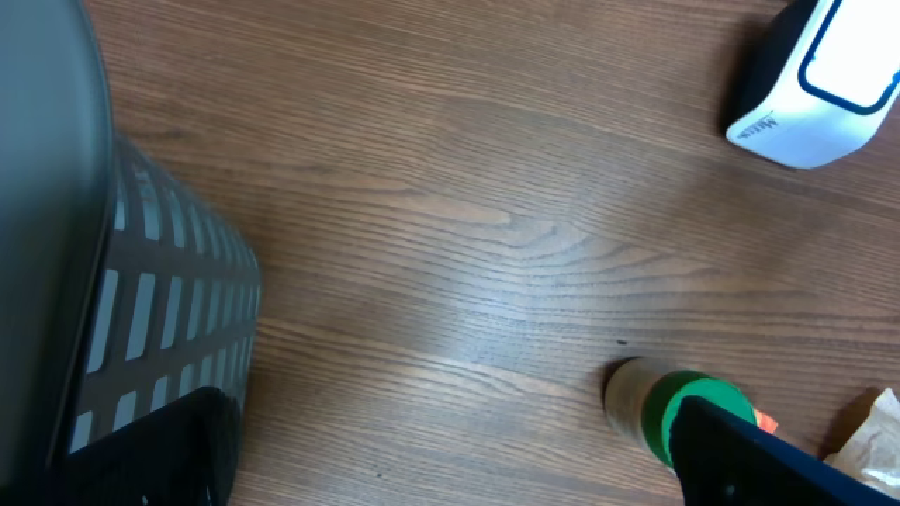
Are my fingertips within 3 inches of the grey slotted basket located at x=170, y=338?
no
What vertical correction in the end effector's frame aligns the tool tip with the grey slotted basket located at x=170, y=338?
1.3 inches down
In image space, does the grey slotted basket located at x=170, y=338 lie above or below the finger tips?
above
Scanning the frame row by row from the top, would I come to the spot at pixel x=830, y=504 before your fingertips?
no
